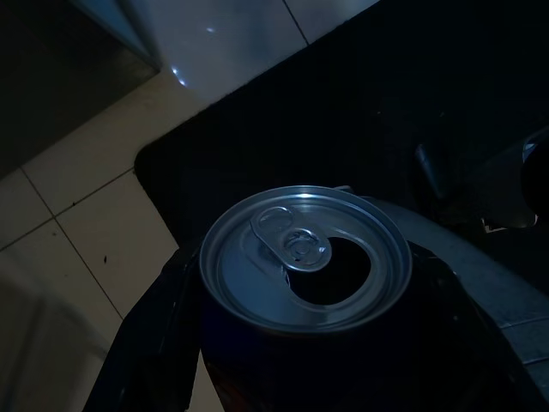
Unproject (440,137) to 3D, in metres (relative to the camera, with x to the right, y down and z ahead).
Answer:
(0.307, -0.128, 0.628)

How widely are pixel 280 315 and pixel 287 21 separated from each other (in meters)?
0.643

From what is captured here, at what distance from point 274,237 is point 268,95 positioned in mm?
588

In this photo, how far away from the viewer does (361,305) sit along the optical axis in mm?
71

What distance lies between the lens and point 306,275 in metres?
0.078

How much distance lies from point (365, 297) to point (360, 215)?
2.3cm

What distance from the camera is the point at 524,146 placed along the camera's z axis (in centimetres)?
31.6

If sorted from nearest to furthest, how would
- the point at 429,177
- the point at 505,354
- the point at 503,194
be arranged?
the point at 505,354 < the point at 503,194 < the point at 429,177

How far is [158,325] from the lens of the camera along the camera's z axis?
0.212 ft

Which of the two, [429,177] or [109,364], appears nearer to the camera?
[109,364]

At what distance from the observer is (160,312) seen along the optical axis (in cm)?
6.7

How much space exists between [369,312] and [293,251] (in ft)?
0.068

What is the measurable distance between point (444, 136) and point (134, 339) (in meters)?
0.677

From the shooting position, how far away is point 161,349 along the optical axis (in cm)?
6.1

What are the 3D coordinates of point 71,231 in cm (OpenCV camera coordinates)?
(-39.5, 4.8, 66.1)

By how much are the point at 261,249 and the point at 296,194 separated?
0.019m

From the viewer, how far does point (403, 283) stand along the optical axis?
7.2cm

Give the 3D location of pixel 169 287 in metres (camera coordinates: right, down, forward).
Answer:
(-0.022, 0.017, 0.071)

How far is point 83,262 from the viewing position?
0.670 metres

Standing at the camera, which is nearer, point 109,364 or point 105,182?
point 109,364

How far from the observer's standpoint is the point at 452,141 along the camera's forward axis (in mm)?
627

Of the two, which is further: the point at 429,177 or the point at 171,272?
the point at 429,177

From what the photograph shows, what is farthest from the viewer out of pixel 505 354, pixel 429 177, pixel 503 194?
pixel 429 177
